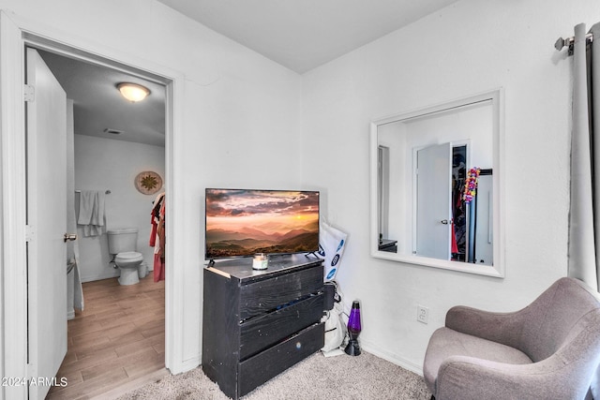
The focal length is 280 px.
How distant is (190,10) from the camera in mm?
1898

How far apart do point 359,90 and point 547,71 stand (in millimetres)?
1214

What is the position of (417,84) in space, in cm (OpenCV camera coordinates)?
(85, -83, 199)

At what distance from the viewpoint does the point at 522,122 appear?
1564 mm

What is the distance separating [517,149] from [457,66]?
0.67m

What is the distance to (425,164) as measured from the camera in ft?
6.53

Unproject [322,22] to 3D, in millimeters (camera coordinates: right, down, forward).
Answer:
(169, -1301, 2021)

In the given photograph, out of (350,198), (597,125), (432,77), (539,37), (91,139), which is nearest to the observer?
(597,125)

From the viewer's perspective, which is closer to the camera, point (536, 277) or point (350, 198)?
point (536, 277)

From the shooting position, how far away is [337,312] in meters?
2.30

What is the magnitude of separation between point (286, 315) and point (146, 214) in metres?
4.15

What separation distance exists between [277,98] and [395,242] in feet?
5.49

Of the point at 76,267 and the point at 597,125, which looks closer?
the point at 597,125

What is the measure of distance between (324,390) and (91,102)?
373 cm

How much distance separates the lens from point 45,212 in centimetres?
164

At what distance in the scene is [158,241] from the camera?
7.79 feet

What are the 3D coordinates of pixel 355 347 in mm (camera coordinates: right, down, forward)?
(440, 1162, 2174)

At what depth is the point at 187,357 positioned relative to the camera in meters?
1.99

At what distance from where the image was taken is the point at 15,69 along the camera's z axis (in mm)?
1369

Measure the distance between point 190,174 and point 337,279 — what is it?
5.00 feet

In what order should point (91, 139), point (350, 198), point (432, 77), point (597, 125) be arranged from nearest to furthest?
point (597, 125)
point (432, 77)
point (350, 198)
point (91, 139)

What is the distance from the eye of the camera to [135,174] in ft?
16.0

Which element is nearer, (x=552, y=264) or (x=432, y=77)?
(x=552, y=264)
